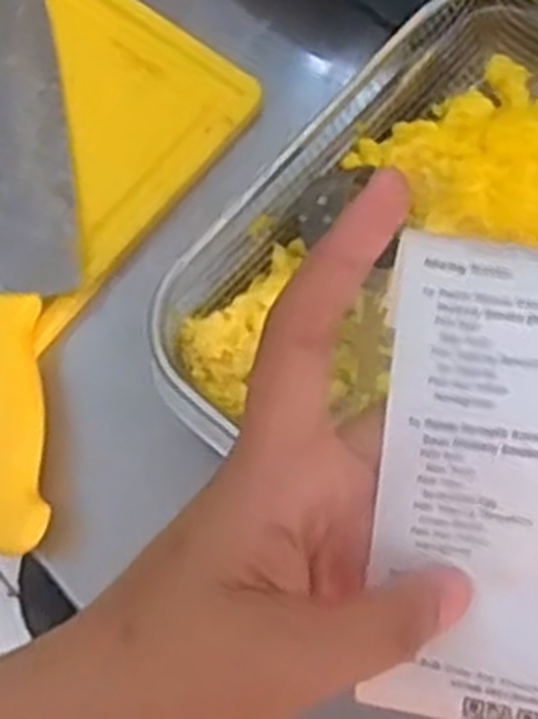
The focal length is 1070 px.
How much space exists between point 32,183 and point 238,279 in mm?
138

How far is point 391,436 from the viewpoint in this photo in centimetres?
27.1

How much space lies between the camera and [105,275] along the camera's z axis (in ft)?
1.941

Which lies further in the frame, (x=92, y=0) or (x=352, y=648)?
(x=92, y=0)

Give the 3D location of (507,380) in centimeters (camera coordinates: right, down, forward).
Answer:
(6.0, 0.5, 26.5)

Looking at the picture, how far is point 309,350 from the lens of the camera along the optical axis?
25.0cm

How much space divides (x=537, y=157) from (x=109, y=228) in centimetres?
23.6

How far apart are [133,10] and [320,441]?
1.511ft

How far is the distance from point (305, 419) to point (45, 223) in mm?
372

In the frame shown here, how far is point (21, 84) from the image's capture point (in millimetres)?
621

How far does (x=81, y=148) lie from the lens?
0.604m

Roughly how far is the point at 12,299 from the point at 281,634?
0.361 metres

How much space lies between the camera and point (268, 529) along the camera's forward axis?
25.6cm

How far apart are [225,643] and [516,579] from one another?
0.078 m

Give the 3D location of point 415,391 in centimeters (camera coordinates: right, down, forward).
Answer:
(3.7, 0.8, 26.9)

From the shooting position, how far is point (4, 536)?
52.8cm

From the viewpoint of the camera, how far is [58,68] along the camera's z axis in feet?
2.039

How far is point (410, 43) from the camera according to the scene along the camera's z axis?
0.564m

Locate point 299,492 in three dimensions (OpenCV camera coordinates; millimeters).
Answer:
(8, 31, 257)
